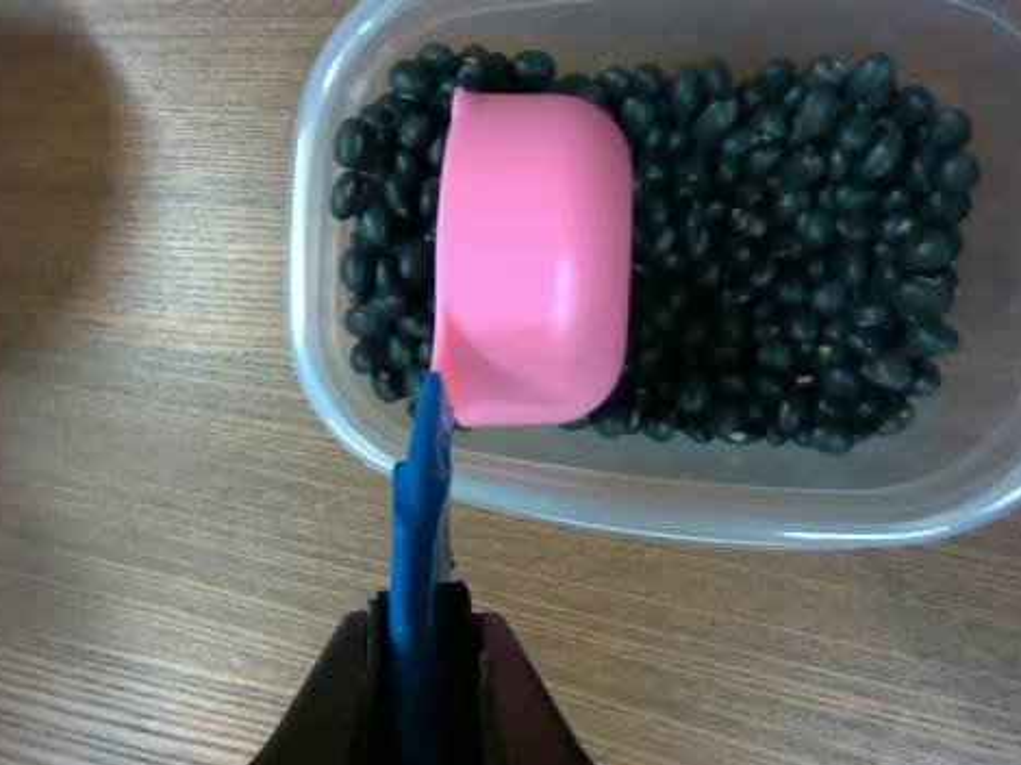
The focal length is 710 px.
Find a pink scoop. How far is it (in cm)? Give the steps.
Location: (535, 216)
Opposite edges: (528, 422), (538, 96)
Apparent size = sqrt((538 - 528)**2 + (422 - 96)**2) = 326 px
True size ~ 6.5 cm
Distance from the camera = focal length * true size / apparent size = 710 * 6.5 / 326 = 14.2 cm
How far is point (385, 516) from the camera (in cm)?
23.6
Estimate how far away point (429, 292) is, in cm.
16.1
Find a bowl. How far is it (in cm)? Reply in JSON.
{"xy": [657, 496], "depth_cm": 14.8}
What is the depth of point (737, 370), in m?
0.176
